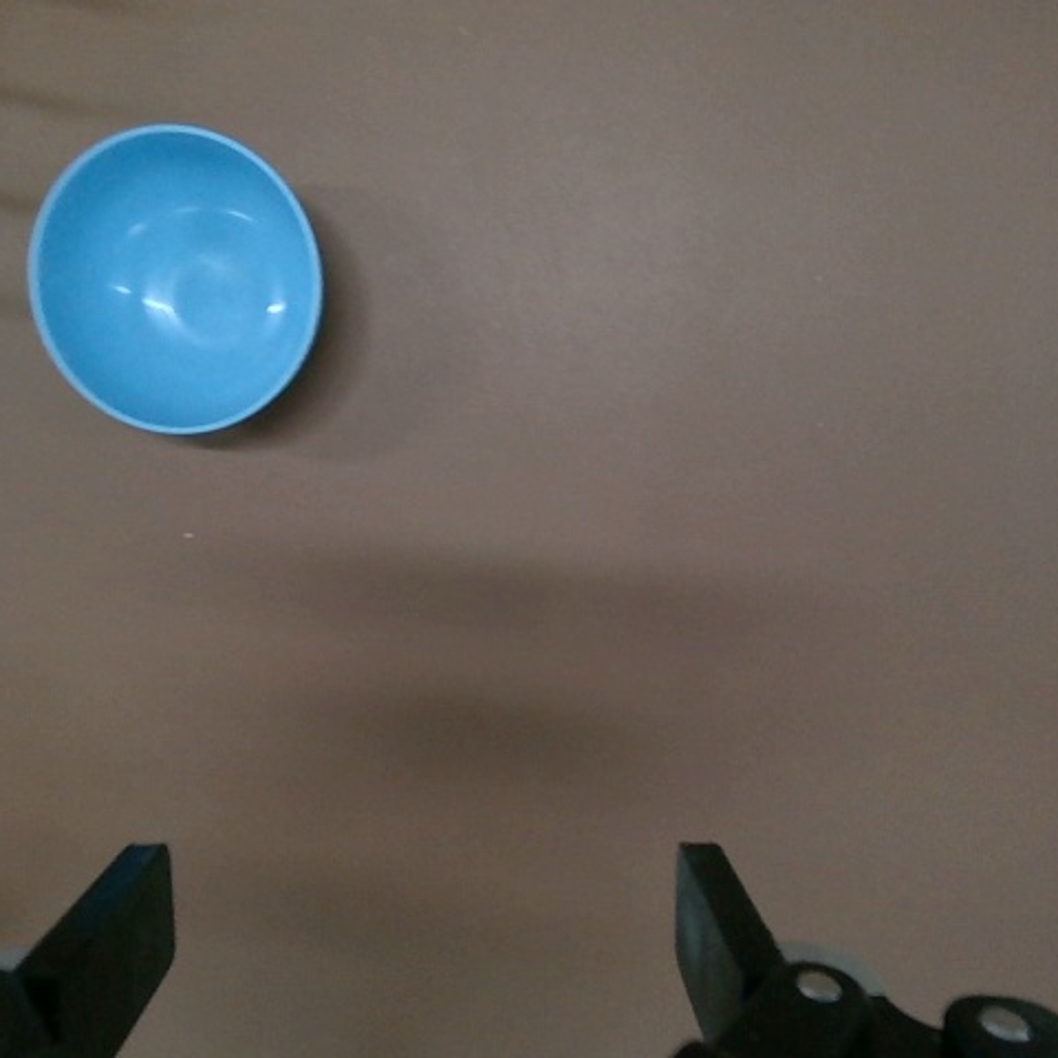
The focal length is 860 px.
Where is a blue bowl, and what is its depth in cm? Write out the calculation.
Position in the image: (177, 276)
Endpoints: (175, 126), (175, 433)
Size in pixels = 433 - 126 = 307 px
Actual size ~ 13.7 cm
Distance = focal length * actual size / size in pixels = 860 * 13.7 / 307 = 38.4 cm
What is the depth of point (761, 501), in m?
0.427
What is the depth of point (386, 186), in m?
0.417
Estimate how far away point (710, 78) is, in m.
0.399
